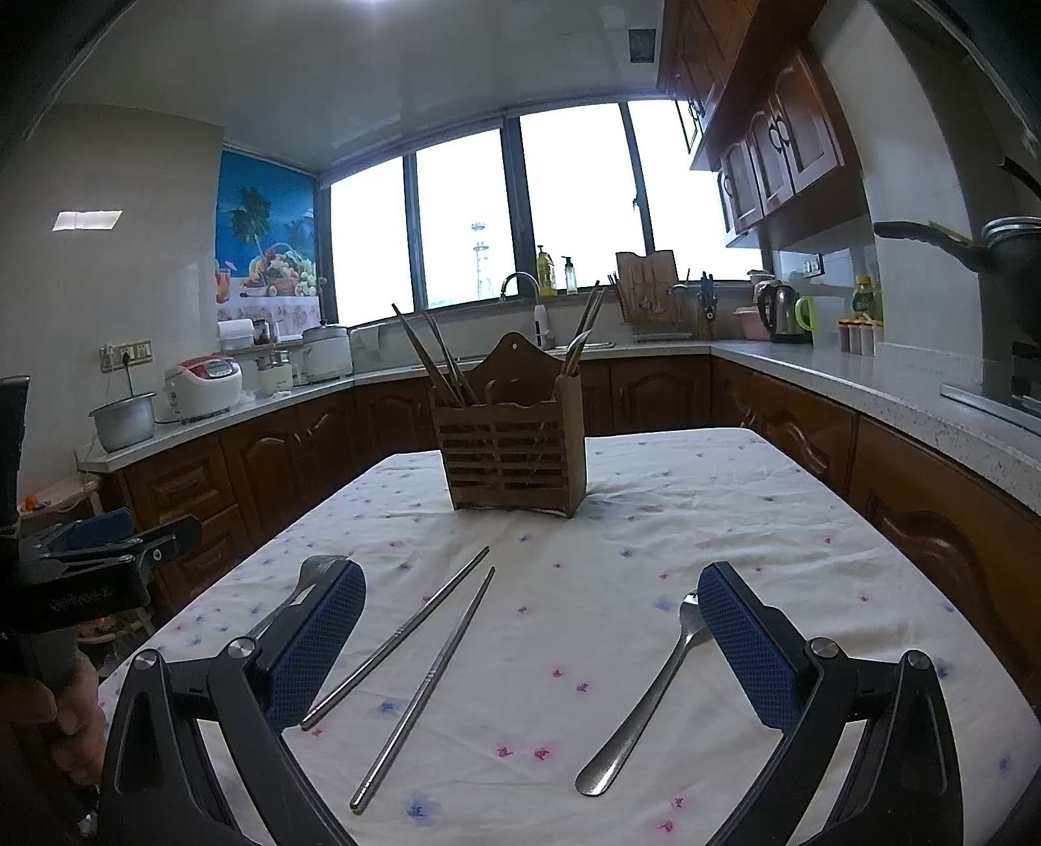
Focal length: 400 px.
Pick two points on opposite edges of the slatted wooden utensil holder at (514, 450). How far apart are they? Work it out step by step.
True size ≈ 19.1 cm
Edges: (504, 336), (512, 508)
Apparent size = √((512 - 504)² + (508 - 336)²) = 172 px
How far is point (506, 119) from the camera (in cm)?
174.3
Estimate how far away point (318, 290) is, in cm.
221.1
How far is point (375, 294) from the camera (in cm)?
223.5
